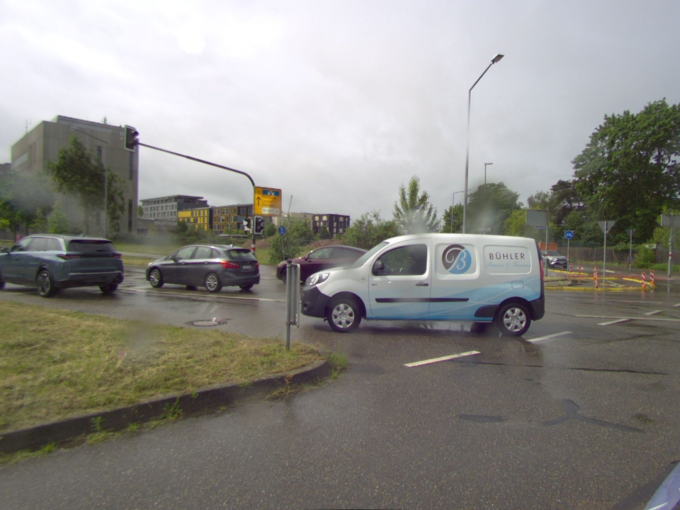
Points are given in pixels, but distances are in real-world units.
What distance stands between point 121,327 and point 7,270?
886 cm

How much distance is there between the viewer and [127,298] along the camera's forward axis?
11.5 m

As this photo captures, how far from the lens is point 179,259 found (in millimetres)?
14843

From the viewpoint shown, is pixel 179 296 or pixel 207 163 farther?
pixel 207 163

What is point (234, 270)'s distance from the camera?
13.8 metres

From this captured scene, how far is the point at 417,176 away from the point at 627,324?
21773 millimetres

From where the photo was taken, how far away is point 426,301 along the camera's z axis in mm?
7507

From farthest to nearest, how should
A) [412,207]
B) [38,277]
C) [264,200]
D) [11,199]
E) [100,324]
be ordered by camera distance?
[11,199] > [412,207] > [264,200] > [38,277] > [100,324]

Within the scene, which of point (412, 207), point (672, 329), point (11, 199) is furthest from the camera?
point (11, 199)

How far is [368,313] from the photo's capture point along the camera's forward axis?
755 cm

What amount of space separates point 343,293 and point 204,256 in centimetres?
837

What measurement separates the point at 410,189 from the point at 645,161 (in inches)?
1510

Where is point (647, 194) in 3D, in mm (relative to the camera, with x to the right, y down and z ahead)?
(44514, -8458, 59105)

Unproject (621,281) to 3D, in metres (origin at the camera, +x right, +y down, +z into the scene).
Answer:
(15.26, 1.42, 22.23)

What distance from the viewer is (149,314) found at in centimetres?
908

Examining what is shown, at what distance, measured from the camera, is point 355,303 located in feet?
24.3

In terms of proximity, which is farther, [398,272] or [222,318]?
[222,318]

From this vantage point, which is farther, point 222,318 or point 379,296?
point 222,318

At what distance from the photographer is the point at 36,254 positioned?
12.1 m

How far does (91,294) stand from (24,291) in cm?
236

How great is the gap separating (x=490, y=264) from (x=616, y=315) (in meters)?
4.84

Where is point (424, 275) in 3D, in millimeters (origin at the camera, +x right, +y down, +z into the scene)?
(1525, 349, 7509)

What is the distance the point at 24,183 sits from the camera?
5993 centimetres
